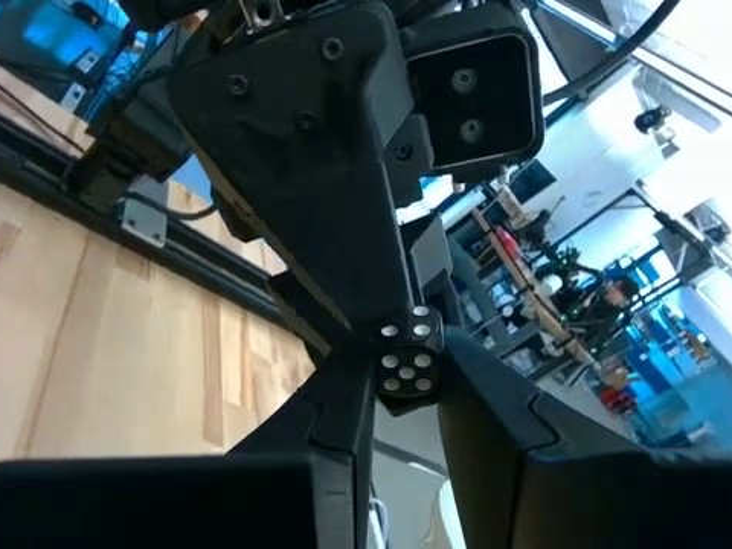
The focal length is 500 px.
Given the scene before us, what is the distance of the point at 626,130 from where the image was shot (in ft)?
13.88

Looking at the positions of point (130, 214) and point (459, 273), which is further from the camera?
point (459, 273)

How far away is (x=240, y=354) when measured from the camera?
0.57 metres

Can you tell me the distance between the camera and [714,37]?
3686 mm

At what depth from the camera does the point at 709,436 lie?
4.24 metres

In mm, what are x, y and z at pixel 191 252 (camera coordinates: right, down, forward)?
(-211, -27, 601)

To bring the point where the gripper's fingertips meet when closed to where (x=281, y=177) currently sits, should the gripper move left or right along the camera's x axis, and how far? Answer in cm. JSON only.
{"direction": "left", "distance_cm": 3.0}

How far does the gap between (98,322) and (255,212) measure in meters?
0.41

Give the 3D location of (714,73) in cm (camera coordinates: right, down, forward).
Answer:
(271.4, -156.3, 382.8)

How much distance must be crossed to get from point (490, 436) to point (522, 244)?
13.943ft

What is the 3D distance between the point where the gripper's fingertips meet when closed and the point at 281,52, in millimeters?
76

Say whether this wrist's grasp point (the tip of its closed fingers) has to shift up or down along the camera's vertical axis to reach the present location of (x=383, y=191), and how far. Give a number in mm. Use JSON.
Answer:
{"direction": "up", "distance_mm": 36}

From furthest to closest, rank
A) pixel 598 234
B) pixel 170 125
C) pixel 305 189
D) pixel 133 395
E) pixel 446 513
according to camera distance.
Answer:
1. pixel 598 234
2. pixel 170 125
3. pixel 133 395
4. pixel 446 513
5. pixel 305 189

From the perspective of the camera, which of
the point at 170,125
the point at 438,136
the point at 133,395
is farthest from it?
the point at 170,125

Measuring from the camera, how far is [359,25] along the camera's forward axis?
11.4 cm

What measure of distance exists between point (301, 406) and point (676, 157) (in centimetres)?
494.8

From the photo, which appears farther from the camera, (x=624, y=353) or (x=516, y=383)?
(x=624, y=353)

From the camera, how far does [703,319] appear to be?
434.9 centimetres

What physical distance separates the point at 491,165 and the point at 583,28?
4.69 m

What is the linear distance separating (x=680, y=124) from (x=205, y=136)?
4965 millimetres

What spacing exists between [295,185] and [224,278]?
0.53 metres

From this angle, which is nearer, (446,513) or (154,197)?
(446,513)

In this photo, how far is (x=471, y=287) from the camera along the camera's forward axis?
4.03 meters

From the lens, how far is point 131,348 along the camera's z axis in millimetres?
456

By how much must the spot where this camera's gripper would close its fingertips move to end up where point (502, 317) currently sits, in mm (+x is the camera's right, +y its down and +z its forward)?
(1068, 325, 3832)

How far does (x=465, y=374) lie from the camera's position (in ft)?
0.27

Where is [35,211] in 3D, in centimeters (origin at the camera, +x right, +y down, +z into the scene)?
(-31.5, -6.0, 47.0)
